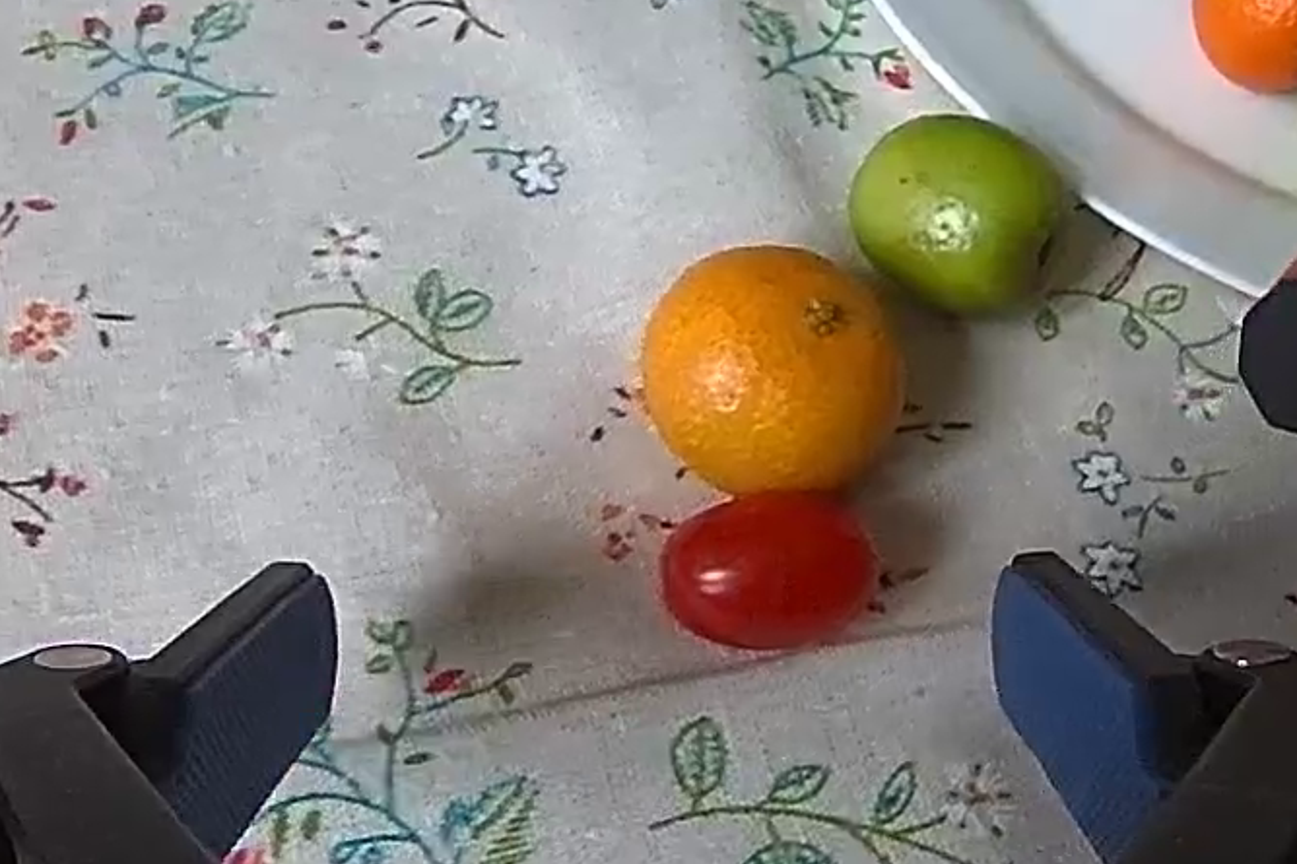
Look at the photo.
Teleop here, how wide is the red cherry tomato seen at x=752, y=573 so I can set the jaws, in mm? approximately 19 millimetres
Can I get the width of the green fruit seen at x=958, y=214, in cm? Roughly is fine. approximately 3 centimetres
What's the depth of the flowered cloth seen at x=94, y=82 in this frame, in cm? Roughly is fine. approximately 23 centimetres
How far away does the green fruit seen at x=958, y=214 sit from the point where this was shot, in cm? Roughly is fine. approximately 21 centimetres
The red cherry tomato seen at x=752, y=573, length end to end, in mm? approximately 27 millimetres
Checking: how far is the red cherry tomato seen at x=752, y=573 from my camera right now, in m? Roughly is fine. approximately 0.18 metres
